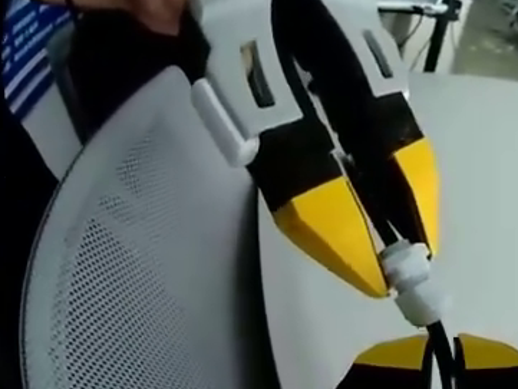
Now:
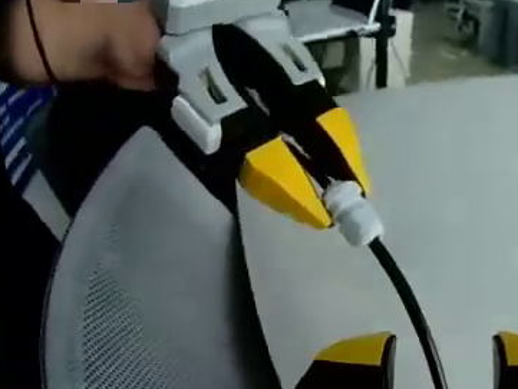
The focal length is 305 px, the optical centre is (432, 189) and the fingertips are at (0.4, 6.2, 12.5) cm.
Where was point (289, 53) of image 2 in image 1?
[372, 47]
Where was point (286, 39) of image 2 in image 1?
[371, 25]
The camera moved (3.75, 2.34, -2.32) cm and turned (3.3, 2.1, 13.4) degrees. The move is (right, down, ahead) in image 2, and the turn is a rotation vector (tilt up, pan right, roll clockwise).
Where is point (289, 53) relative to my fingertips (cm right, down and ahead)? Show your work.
Same point in image 1: (372, 47)
Lens distortion: too large to triangulate
Depth ≈ 14.4 cm
Right of the camera ≈ -8.0 cm
Down from the camera ≈ -7.5 cm
Offset = (right, down, depth) − fingertips = (-8.0, -7.5, 14.4) − (0.4, 6.2, 12.5) = (-8.4, -13.7, 1.9) cm
Would closing now pinch that exact spot? no
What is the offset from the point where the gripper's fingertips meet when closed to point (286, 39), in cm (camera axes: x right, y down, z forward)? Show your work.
Same point in image 1: (371, 25)
Lens distortion: too large to triangulate
Depth ≈ 14.7 cm
Right of the camera ≈ -8.5 cm
Down from the camera ≈ -8.7 cm
Offset = (right, down, depth) − fingertips = (-8.5, -8.7, 14.7) − (0.4, 6.2, 12.5) = (-8.9, -14.9, 2.2) cm
Would closing now pinch that exact spot? no
